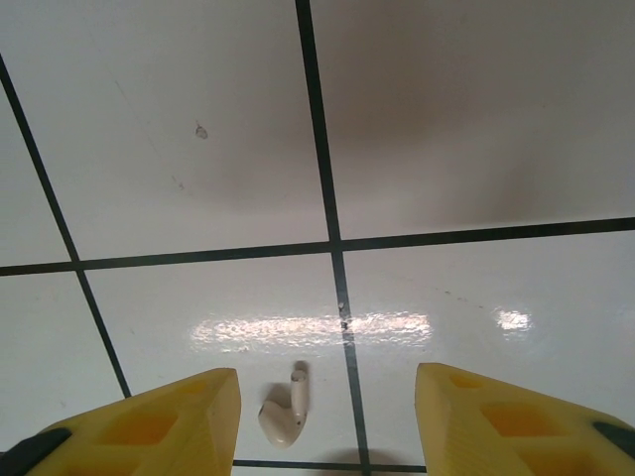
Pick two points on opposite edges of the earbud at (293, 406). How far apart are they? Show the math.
Actual size: about 2.4 cm
Edge pixels: (266, 435), (308, 391)
Size in pixels = sqrt((308 - 266)^2 + (435 - 391)^2) = 61 px
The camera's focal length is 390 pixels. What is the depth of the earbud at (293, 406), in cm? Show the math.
Distance = focal length * actual size / size in pixels = 390 * 2.4 / 61 = 15.3 cm
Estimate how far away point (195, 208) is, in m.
0.132
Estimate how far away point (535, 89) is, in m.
0.104
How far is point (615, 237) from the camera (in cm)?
11.4
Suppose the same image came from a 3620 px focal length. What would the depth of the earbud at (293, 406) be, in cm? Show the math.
Distance = focal length * actual size / size in pixels = 3620 * 2.4 / 61 = 142.4 cm
